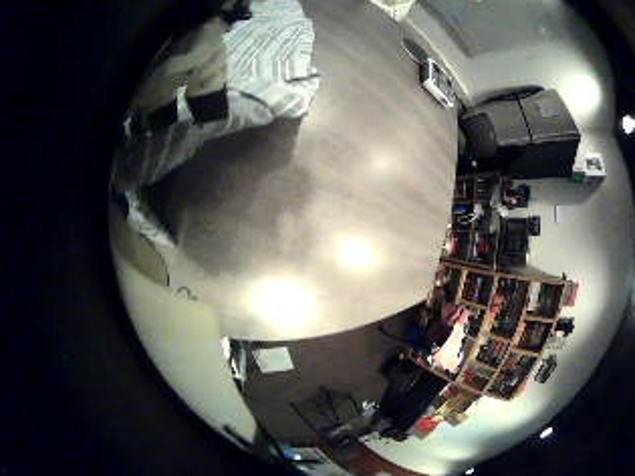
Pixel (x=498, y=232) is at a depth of 821 mm.
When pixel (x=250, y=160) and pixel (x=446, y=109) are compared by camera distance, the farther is pixel (x=446, y=109).
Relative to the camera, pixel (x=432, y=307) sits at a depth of 1455 mm.
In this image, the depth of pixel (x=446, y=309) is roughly 913 mm.
